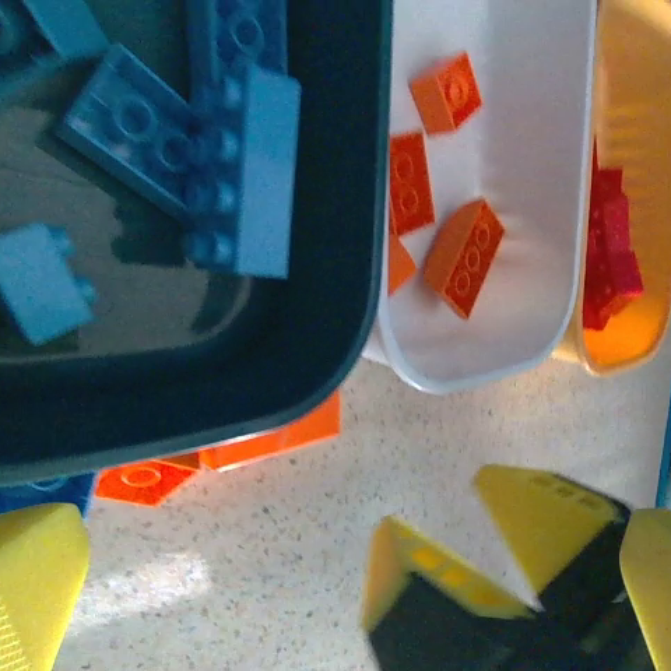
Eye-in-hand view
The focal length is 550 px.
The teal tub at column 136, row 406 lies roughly 4.3 inches from the fingertips.
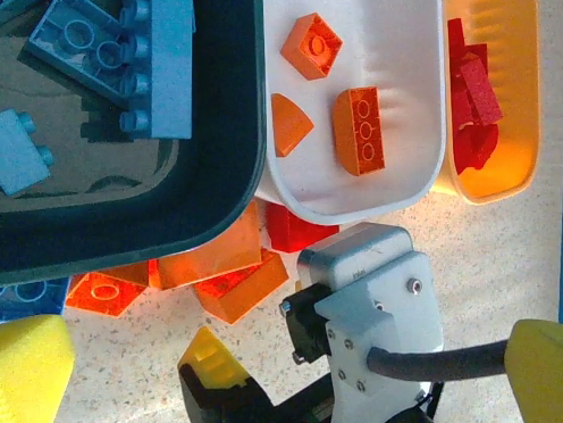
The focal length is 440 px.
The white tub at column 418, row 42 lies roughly 11.2 inches from the fingertips.
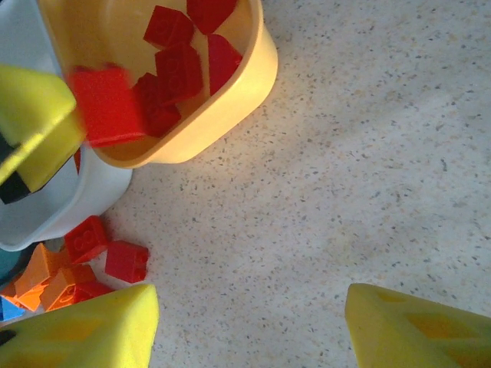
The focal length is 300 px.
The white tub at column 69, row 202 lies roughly 8.2 inches from the fingertips.
